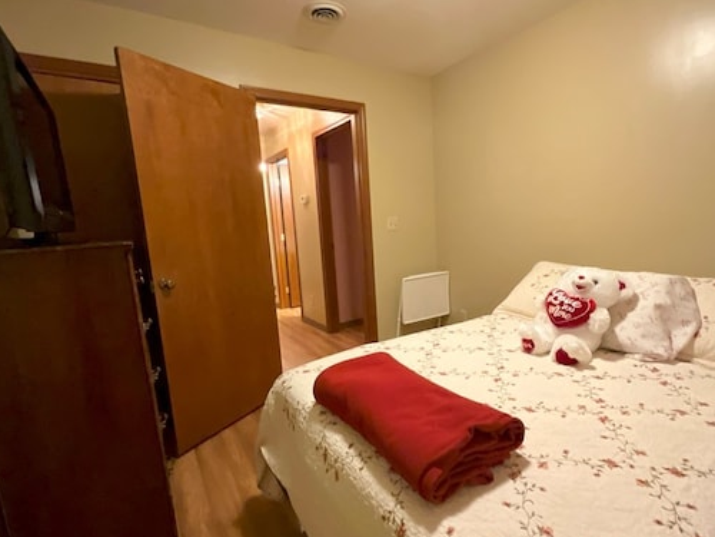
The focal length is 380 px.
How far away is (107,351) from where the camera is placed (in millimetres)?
1227

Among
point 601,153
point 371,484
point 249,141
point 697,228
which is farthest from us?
point 249,141

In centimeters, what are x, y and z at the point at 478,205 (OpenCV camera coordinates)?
(91, -46, 274)

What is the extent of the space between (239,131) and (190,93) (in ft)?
1.04

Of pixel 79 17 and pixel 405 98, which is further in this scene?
pixel 405 98

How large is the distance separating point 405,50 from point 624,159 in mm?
1546

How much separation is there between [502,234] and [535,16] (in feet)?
4.24

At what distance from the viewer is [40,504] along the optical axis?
3.90ft

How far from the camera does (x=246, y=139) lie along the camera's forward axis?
236 cm

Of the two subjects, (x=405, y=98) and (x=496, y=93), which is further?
(x=405, y=98)

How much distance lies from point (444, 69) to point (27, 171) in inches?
104

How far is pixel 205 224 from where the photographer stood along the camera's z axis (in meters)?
2.13

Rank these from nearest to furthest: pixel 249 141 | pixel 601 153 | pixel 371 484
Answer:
pixel 371 484
pixel 601 153
pixel 249 141

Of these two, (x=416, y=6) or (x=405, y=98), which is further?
(x=405, y=98)

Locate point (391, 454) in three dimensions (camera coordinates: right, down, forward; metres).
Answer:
(0.08, 0.41, 0.84)

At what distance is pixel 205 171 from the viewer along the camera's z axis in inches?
84.2

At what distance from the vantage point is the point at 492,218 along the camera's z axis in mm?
2633

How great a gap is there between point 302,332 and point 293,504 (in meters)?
2.82

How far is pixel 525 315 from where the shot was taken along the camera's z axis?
6.22ft

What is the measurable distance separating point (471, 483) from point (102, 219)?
2143 millimetres

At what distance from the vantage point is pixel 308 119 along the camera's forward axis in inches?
147

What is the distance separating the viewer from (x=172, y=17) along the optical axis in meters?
2.15

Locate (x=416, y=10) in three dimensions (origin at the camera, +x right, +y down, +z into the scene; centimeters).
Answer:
(33, -140, 205)
